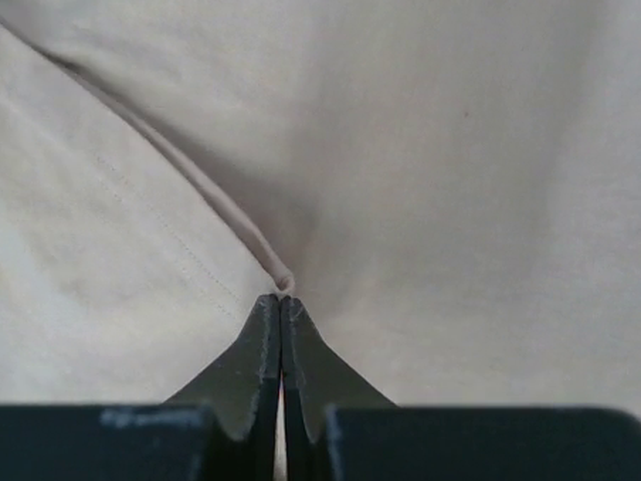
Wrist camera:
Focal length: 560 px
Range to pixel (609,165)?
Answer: Around 15.3 centimetres
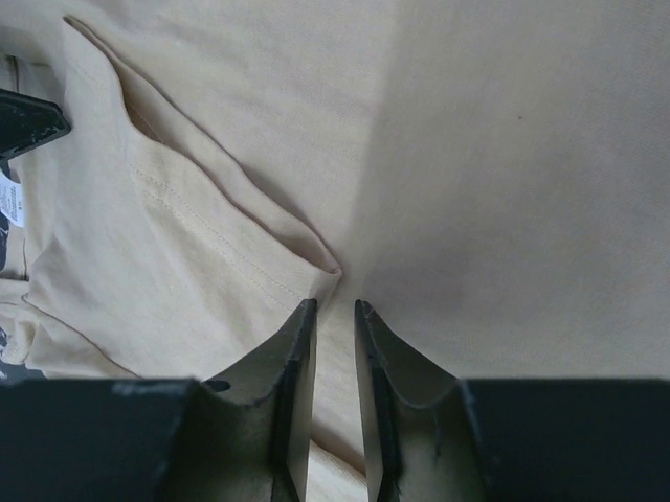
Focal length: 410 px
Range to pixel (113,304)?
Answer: Around 24.7 centimetres
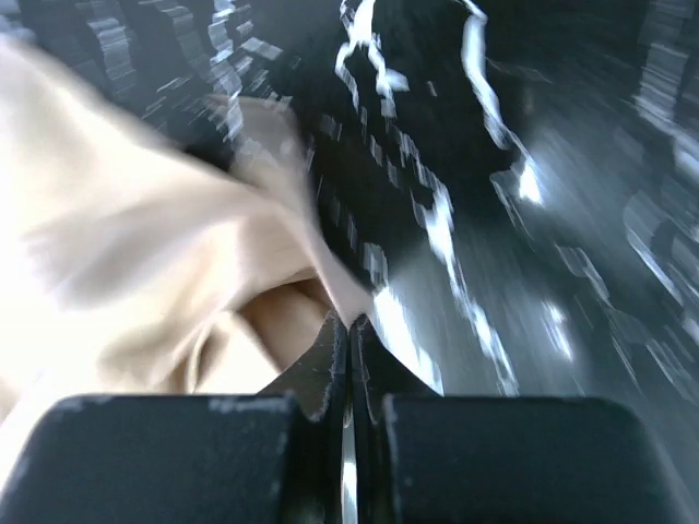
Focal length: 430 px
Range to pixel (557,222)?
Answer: Around 18.5 centimetres
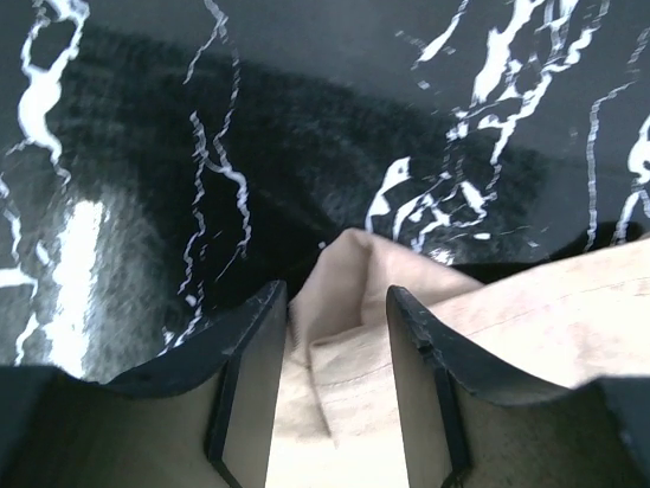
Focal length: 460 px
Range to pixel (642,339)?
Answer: Around 18.6 centimetres
